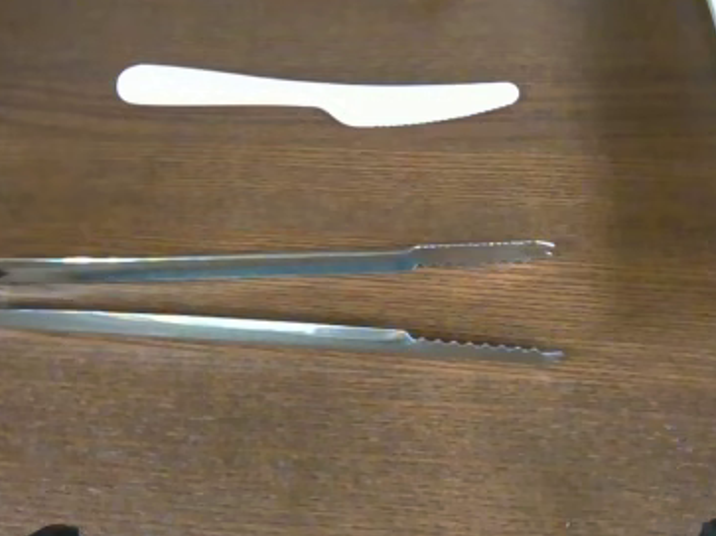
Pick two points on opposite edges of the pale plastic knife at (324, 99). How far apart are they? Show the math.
Physical span ≈ 17.0 cm
Edges: (116, 88), (495, 108)
Span in pixels = √((495 - 116)² + (108 - 88)²) = 380 px
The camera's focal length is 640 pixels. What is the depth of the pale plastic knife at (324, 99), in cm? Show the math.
Distance = focal length × physical span / span in pixels = 640 × 17.0 / 380 = 28.6 cm
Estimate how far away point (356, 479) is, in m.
0.197
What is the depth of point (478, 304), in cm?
22.0
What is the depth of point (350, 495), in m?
0.195
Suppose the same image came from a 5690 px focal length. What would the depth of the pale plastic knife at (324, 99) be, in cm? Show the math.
Distance = focal length × physical span / span in pixels = 5690 × 17.0 / 380 = 254.6 cm
